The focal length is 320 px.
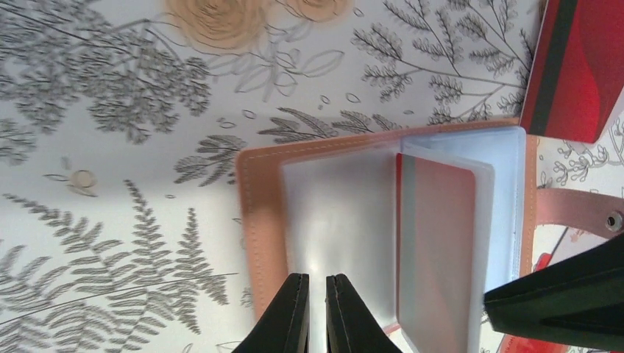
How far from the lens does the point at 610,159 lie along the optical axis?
0.613 ft

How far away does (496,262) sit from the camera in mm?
168

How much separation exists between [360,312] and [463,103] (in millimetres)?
131

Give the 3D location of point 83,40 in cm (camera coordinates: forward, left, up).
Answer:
(11.9, 8.7, 5.1)

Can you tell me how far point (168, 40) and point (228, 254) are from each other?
94mm

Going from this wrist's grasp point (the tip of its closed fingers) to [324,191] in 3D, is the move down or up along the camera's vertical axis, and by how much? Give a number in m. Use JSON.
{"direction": "up", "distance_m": 0.027}

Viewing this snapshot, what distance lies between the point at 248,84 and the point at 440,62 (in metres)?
0.092

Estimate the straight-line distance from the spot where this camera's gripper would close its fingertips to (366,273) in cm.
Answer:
6.5

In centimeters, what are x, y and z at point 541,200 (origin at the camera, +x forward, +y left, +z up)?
(17.9, -12.9, -1.4)

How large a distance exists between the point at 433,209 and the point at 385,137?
1.57 inches

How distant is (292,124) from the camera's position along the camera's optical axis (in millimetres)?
142

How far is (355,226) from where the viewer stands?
14.7 centimetres

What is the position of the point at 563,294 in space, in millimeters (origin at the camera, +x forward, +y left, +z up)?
(80, -64, -30)

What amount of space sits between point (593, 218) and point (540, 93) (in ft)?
0.223

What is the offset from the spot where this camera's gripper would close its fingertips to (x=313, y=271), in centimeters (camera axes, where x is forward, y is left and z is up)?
(4.8, 0.2, -0.9)

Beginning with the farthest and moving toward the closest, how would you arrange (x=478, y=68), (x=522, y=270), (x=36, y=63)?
(x=522, y=270), (x=478, y=68), (x=36, y=63)

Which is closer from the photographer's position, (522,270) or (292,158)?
(292,158)

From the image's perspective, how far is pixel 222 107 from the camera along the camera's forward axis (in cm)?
13.5

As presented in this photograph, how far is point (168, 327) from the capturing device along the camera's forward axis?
147 millimetres

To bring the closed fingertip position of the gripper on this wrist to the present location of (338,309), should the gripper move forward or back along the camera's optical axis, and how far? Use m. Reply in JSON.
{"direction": "back", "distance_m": 0.026}

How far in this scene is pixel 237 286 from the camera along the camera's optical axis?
151mm

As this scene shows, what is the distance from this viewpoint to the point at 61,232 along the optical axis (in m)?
0.130

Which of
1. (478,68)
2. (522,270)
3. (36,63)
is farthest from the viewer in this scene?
(522,270)

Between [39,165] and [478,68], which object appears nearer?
[39,165]

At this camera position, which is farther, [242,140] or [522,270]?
[522,270]

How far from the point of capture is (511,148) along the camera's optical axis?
159 millimetres

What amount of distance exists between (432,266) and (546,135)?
100 mm
